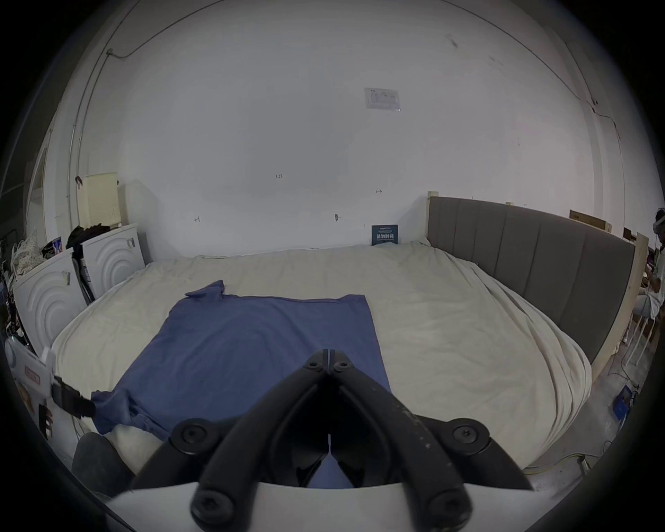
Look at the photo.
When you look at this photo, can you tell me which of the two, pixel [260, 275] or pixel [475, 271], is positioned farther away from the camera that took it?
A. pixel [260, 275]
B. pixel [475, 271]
A. pixel [260, 275]
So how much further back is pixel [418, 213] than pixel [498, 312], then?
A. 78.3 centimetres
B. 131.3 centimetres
A. 78.3 centimetres
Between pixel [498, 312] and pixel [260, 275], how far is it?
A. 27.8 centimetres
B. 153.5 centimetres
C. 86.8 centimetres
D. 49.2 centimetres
C. 86.8 centimetres
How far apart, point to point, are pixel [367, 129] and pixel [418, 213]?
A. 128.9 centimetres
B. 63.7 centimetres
B. 63.7 centimetres
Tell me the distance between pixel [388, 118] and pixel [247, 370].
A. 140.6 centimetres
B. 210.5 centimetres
A. 140.6 centimetres
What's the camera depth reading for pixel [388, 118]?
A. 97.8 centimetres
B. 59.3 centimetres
A. 97.8 centimetres
